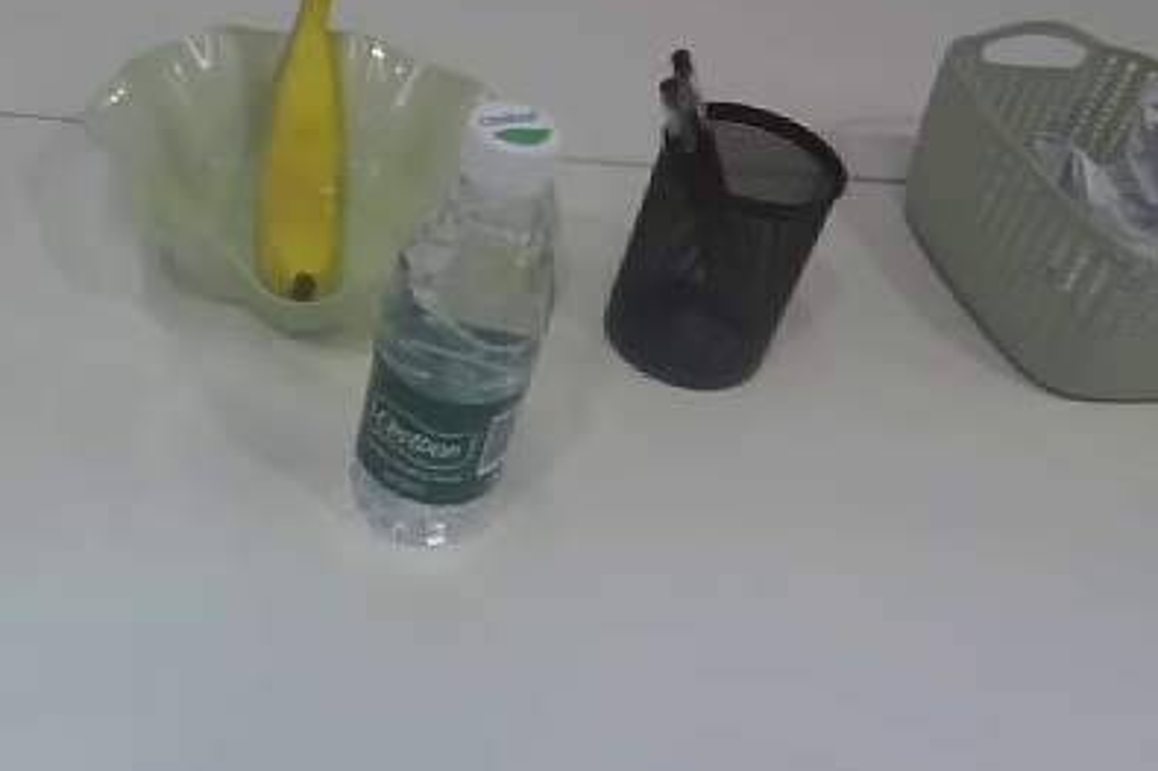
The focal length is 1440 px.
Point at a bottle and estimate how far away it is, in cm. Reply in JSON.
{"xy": [467, 303], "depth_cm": 49.6}
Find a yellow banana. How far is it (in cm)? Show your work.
Pixel: (300, 192)
Edge pixels: (270, 131), (340, 134)
Size in the image = √((340 - 270)² + (134 - 131)²) = 70 px
Physical size ≈ 3.1 cm
Depth = focal length · physical size / size in the image = 1440 · 3.1 / 70 = 63.8 cm
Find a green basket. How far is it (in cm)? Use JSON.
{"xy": [1094, 318], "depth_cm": 68.7}
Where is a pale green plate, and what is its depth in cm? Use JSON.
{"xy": [183, 121], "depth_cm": 68.9}
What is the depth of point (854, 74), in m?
0.929
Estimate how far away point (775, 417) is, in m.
0.671
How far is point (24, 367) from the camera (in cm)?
60.7
